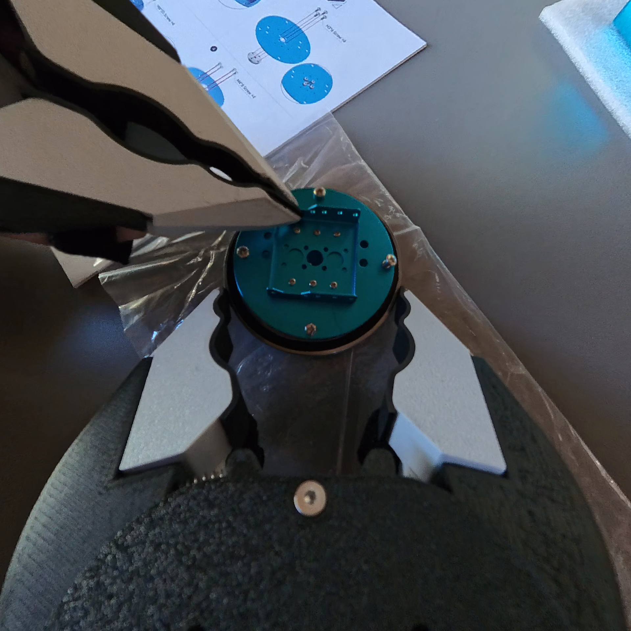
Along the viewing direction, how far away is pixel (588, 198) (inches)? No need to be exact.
About 6 in.
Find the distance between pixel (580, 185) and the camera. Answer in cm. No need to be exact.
About 16 cm.
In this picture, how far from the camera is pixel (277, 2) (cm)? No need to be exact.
About 20 cm.
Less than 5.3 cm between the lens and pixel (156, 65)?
No.
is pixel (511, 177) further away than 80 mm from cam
Yes.
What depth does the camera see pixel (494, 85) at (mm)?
About 178 mm.
